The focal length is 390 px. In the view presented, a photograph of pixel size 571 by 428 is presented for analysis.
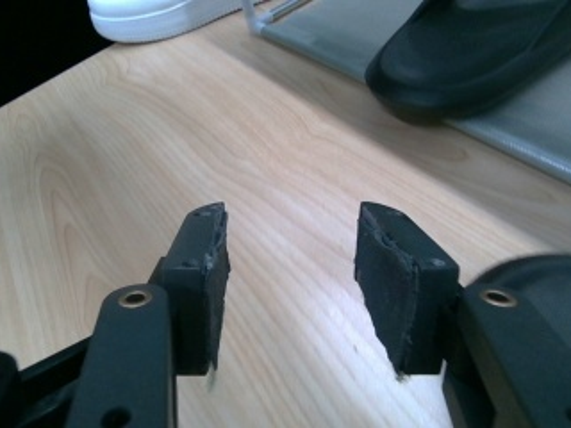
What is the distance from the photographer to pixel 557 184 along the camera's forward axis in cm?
21.2

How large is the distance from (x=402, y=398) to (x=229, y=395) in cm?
7.6

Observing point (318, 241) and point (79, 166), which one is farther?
point (79, 166)

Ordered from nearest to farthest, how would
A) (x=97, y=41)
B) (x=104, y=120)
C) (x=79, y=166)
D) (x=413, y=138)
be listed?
(x=413, y=138) → (x=79, y=166) → (x=104, y=120) → (x=97, y=41)

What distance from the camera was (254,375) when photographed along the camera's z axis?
0.593 feet

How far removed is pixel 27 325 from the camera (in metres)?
0.23

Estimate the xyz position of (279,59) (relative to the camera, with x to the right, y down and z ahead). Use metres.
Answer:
(-0.006, -0.140, 0.352)

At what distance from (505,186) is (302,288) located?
0.407 feet

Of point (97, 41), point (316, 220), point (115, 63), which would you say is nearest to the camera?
point (316, 220)

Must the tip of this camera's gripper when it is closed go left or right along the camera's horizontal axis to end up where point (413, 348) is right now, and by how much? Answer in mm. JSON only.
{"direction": "right", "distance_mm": 23}

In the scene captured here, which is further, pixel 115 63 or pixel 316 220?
pixel 115 63

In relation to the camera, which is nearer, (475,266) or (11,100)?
(475,266)

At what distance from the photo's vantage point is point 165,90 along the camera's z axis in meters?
0.36

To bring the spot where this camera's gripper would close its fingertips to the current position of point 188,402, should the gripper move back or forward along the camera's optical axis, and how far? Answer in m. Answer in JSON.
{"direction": "forward", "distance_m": 0.066}

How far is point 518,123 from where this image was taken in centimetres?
23.6

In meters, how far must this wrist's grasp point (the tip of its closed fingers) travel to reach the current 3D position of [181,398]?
0.12

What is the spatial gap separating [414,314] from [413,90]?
18.6 centimetres

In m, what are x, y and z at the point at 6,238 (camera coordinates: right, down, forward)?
(-0.212, 0.018, 0.280)

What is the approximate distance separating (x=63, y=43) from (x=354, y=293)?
494mm

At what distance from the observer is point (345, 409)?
164 millimetres

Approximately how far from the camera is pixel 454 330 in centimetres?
7.2

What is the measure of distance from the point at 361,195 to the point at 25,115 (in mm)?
377

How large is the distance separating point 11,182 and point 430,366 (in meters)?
0.37

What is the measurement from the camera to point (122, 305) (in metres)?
0.07

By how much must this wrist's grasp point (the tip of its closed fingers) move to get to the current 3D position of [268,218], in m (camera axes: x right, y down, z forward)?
(-0.012, -0.004, 0.126)

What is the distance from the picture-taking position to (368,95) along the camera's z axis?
29.2 centimetres

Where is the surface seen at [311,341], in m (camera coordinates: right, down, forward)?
(0.012, 0.061, 0.185)
